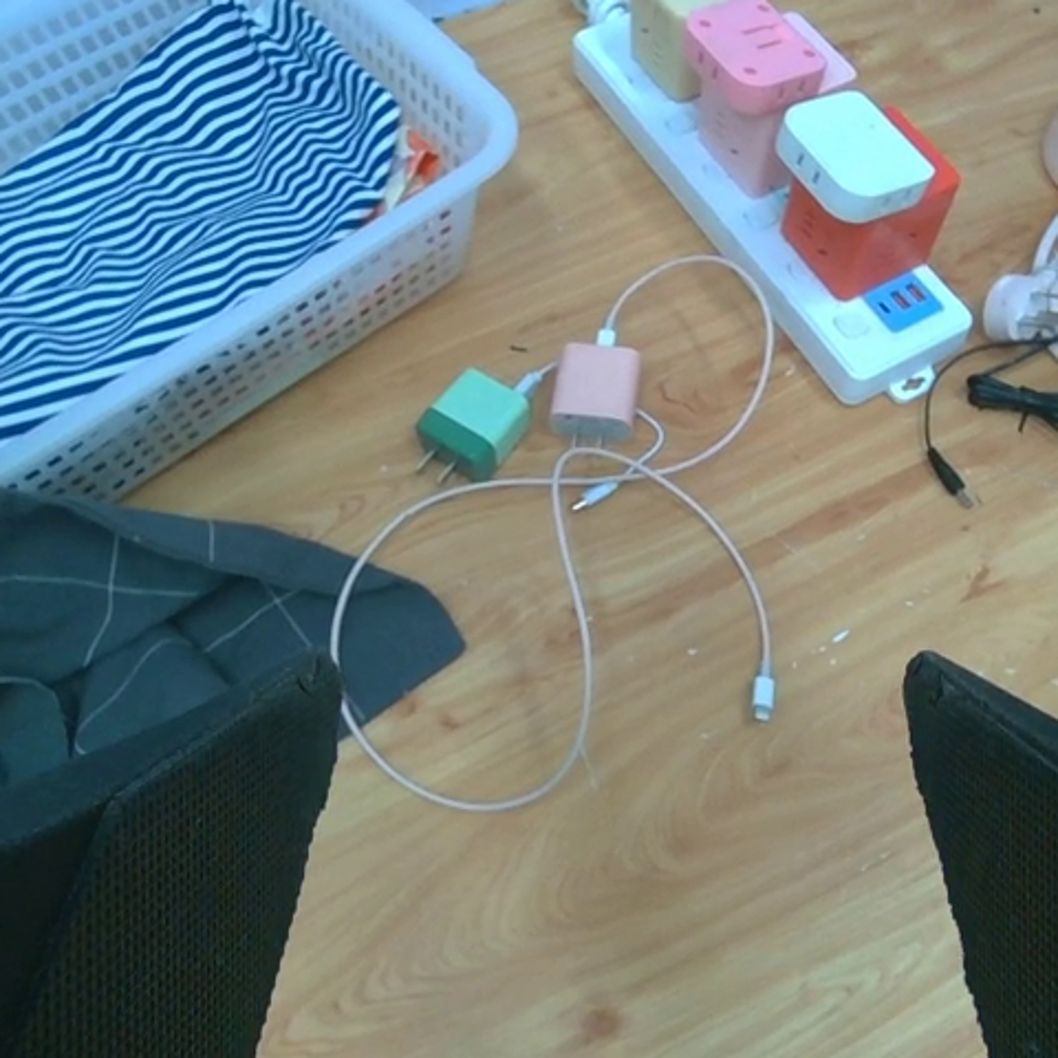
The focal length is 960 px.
Suppose the pink plug at 600,369 got nudged directly away from the long white power strip. Would it move to the left or right in the image?
left
As the camera sees it, on which side, right or left, is the green plug at 470,428 free to be touched without a sideways swipe also catching the long white power strip?
left
